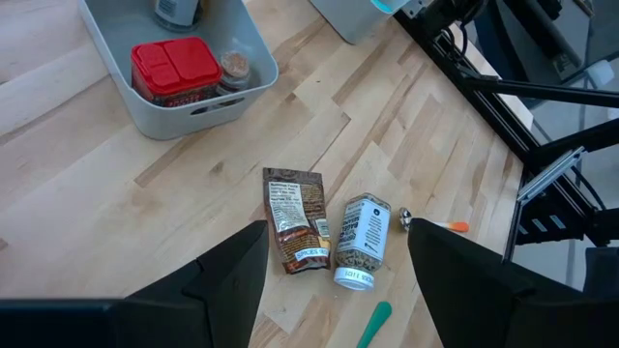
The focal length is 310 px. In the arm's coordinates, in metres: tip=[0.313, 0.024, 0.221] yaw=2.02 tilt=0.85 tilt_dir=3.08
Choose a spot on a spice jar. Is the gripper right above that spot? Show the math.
Spice jar: at (360, 252)
Going straight down, the gripper lands at: (207, 272)
Gap right in the image ≈ 0.154 m
Gap up in the image ≈ 0.024 m
Image right, in the arm's axes = (cos(yaw), sin(yaw)) = (cos(2.02), sin(2.02)) = (-0.434, 0.901)
Image up, in the arm's axes = (-sin(yaw), cos(yaw)) = (-0.901, -0.434)
Move = gap right × image right + gap up × image up = 0.154 × (-0.434, 0.901) + 0.024 × (-0.901, -0.434) = (-0.088, 0.128) m
Target = tip + move = (0.313, 0.024) + (-0.088, 0.128) = (0.225, 0.152) m
Distance to move = √((-0.088)² + 0.128²) = 0.155 m
Lined up (within 0.02 m)? 0.155 ≥ 0.02, so no
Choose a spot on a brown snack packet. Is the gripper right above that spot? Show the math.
Brown snack packet: at (295, 208)
Going straight down, the gripper lands at: (207, 272)
Gap right in the image ≈ 0.090 m
Gap up in the image ≈ 0.074 m
Image right, in the arm's axes = (cos(yaw), sin(yaw)) = (cos(2.02), sin(2.02)) = (-0.434, 0.901)
Image up, in the arm's axes = (-sin(yaw), cos(yaw)) = (-0.901, -0.434)
Move = gap right × image right + gap up × image up = 0.090 × (-0.434, 0.901) + 0.074 × (-0.901, -0.434) = (-0.106, 0.049) m
Target = tip + move = (0.313, 0.024) + (-0.106, 0.049) = (0.207, 0.073) m
Distance to move = √((-0.106)² + 0.049²) = 0.117 m
Lined up (within 0.02 m)? 0.117 ≥ 0.02, so no
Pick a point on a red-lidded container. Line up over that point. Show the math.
Red-lidded container: at (175, 66)
Going straight down, the gripper lands at: (207, 272)
Gap right in the image ≈ -0.061 m
Gap up in the image ≈ 0.158 m
Image right, in the arm's axes = (cos(yaw), sin(yaw)) = (cos(2.02), sin(2.02)) = (-0.434, 0.901)
Image up, in the arm's axes = (-sin(yaw), cos(yaw)) = (-0.901, -0.434)
Move = gap right × image right + gap up × image up = -0.061 × (-0.434, 0.901) + 0.158 × (-0.901, -0.434) = (-0.116, -0.124) m
Target = tip + move = (0.313, 0.024) + (-0.116, -0.124) = (0.197, -0.100) m
Distance to move = √((-0.116)² + (-0.124)²) = 0.170 m
Already lined up (within 0.02 m)? 0.170 ≥ 0.02, so no
